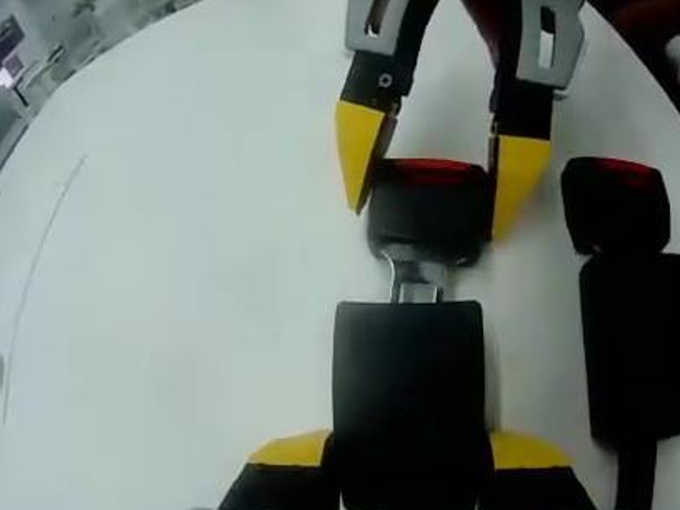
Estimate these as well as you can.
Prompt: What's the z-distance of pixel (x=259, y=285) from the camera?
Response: The camera is 6.7 inches from pixel (x=259, y=285).

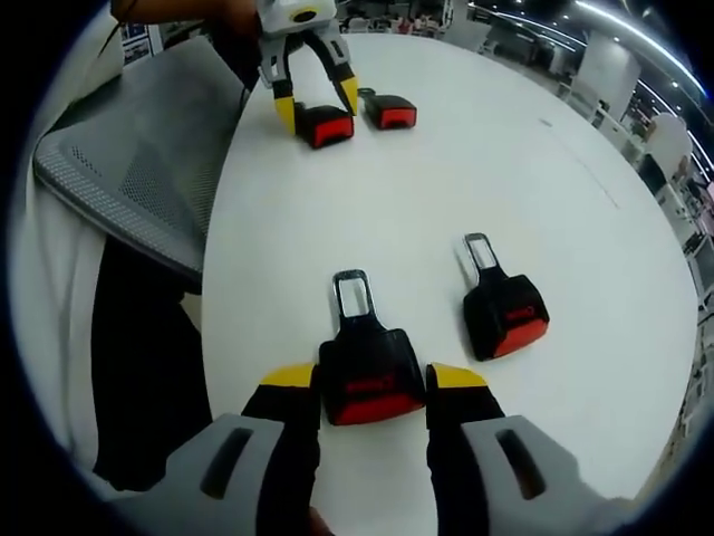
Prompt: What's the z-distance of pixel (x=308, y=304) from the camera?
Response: The camera is 6.0 inches from pixel (x=308, y=304).

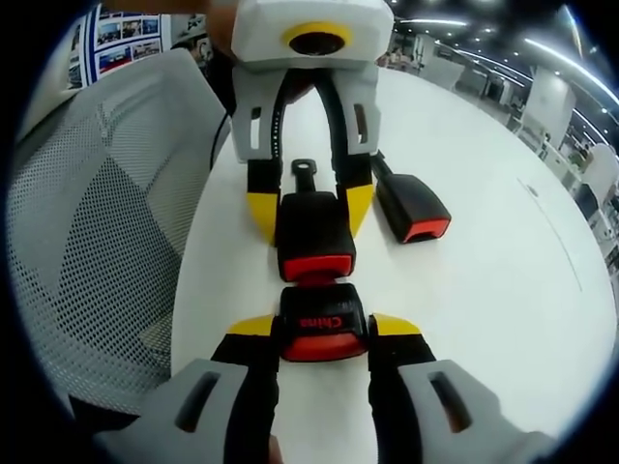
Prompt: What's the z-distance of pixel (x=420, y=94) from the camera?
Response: The camera is 20.8 inches from pixel (x=420, y=94).

